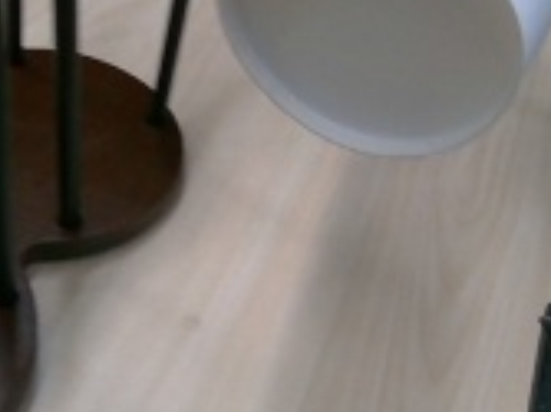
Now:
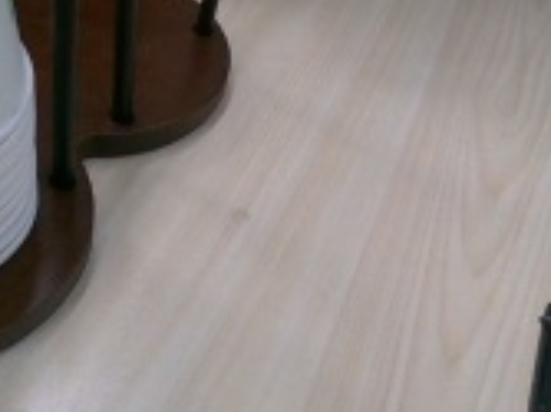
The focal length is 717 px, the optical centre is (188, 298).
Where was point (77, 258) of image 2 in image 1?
[20, 382]
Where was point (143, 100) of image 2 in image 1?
[91, 201]
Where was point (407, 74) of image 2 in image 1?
[365, 159]
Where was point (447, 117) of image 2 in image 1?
[405, 205]
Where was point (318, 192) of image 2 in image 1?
[273, 294]
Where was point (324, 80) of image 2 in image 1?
[281, 169]
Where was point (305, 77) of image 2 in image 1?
[261, 166]
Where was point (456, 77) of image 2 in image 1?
[415, 161]
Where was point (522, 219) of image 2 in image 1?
[482, 316]
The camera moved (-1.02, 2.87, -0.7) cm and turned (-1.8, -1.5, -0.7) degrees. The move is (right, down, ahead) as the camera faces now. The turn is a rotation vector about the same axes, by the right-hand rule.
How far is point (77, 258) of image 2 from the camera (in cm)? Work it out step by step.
Same point in image 1: (20, 382)
Lens distortion: small
Without the rotation = (20, 382) rotated by (1.8, 1.5, 0.7) degrees = (39, 357)
Disparity in y = 357 − 258 = 99 px
Pixels from centre = 357 − 298 = 59 px
Depth = (focal length × move down − pixels from centre × move ahead) ÷ disparity = (717 × 2.87 − 59 × (-0.7)) ÷ 99 = (2057.79 − (-41.3)) ÷ 99 = 2099.09 ÷ 99 = 21.2 cm
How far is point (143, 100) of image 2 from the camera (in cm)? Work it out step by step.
Same point in image 1: (91, 201)
Lens distortion: small
Without the rotation = (91, 201) rotated by (1.8, 1.5, 0.7) degrees = (111, 177)
Disparity in y = 177 − 100 = 77 px
Pixels from centre = 177 − 298 = -121 px
Depth = (focal length × move down − pixels from centre × move ahead) ÷ disparity = (717 × 2.87 − (-121) × (-0.7)) ÷ 77 = (2057.79 − 84.7) ÷ 77 = 1973.09 ÷ 77 = 25.6 cm
